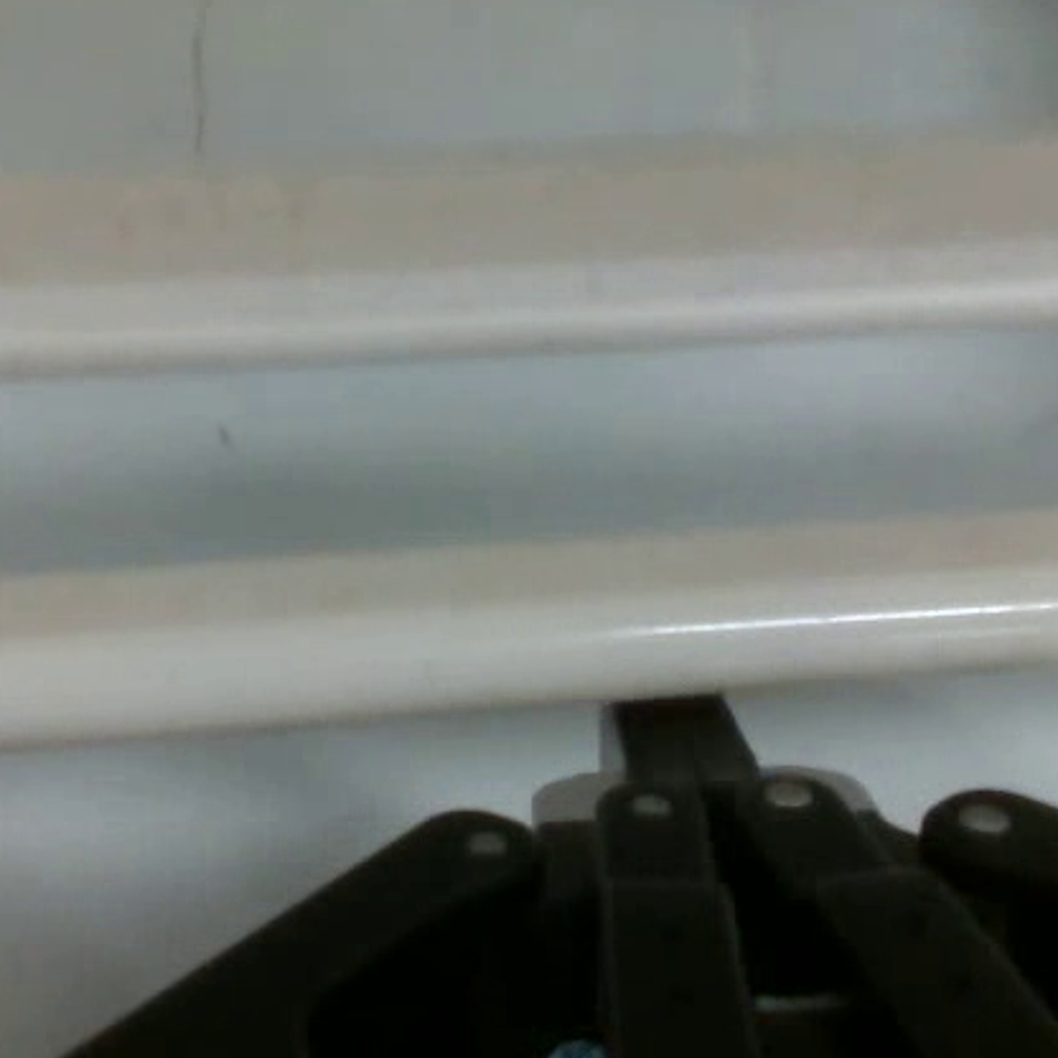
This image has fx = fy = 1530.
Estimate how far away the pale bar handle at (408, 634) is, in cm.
16.5
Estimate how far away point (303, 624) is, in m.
0.16
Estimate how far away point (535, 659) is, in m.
0.16
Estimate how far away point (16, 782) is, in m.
0.28
